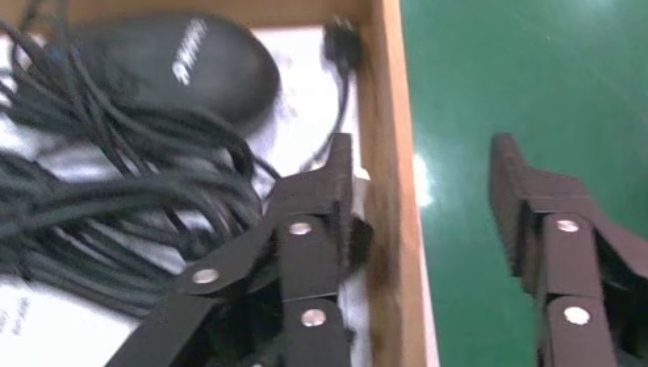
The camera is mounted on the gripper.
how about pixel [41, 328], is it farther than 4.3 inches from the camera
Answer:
yes
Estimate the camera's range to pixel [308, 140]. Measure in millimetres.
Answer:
254 millimetres
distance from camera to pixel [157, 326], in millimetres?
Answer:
92 millimetres
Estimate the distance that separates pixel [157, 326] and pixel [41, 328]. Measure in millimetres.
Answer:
152 millimetres
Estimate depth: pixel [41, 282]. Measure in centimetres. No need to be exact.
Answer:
22 centimetres
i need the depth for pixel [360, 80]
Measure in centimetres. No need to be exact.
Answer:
26 centimetres
